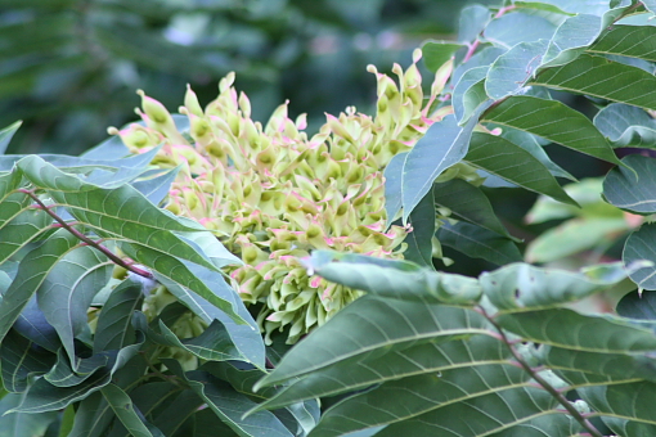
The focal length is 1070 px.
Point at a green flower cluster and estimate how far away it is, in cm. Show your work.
Pixel: (290, 187)
Opposite edges: (169, 202), (449, 112)
Apparent span = √((449 − 169)² + (202 − 112)²) = 294 px
Physical span ≈ 19.5 cm
Distance from the camera = focal length × physical span / apparent span = 1070 × 19.5 / 294 = 71.0 cm
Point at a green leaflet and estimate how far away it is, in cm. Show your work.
Pixel: (552, 124)
Opposite edges: (495, 104), (618, 160)
Apparent span = √((618 − 495)² + (160 − 104)²) = 135 px
Physical span ≈ 8.4 cm
Distance from the camera = focal length × physical span / apparent span = 1070 × 8.4 / 135 = 66.6 cm
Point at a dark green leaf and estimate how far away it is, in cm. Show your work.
Pixel: (374, 333)
Opposite edges: (259, 382), (480, 315)
Apparent span = √((480 − 259)² + (382 − 315)²) = 231 px
Physical span ≈ 11.6 cm
Distance from the camera = focal length × physical span / apparent span = 1070 × 11.6 / 231 = 53.7 cm
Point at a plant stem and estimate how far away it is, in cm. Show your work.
Pixel: (84, 237)
Opposite edges: (18, 189), (152, 278)
Apparent span = √((152 − 18)² + (278 − 189)²) = 161 px
Physical span ≈ 9.6 cm
Distance from the camera = focal length × physical span / apparent span = 1070 × 9.6 / 161 = 63.8 cm
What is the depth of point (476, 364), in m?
0.573
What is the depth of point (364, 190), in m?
0.693
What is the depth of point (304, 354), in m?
0.524
